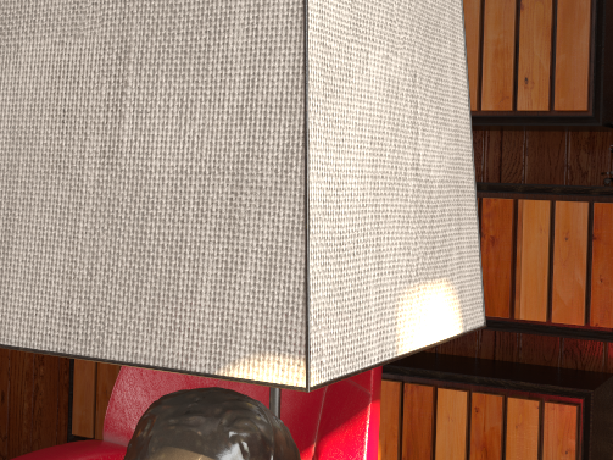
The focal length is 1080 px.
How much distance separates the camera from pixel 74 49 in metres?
0.64

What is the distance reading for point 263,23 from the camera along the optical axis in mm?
583

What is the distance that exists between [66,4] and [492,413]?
7.99 feet

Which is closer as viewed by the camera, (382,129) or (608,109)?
(382,129)

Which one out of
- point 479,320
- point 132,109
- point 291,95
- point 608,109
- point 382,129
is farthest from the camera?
point 608,109

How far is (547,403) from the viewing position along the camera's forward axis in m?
2.85

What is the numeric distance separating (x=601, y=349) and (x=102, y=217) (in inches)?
105

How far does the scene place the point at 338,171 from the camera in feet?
1.98

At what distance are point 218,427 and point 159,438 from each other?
4 centimetres

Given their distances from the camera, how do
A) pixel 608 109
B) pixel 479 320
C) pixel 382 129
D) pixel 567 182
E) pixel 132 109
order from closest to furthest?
1. pixel 132 109
2. pixel 382 129
3. pixel 479 320
4. pixel 608 109
5. pixel 567 182

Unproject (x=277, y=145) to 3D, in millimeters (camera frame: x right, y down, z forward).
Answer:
(-16, -45, 576)

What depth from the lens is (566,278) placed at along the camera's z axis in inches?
111

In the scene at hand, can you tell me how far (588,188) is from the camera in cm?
281

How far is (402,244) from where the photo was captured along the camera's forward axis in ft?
2.27

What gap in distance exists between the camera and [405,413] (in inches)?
119

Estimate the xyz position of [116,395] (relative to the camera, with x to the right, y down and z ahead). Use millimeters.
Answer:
(-402, 350, 2280)

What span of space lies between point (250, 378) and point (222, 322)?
3 cm

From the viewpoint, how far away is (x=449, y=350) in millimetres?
3292

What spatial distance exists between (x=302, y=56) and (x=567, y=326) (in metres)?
2.40

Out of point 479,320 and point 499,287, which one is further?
point 499,287

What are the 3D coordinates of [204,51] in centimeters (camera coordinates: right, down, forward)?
(-6, -10, 60)

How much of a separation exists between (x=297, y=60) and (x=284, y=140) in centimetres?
4

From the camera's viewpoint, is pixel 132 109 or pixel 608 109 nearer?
pixel 132 109
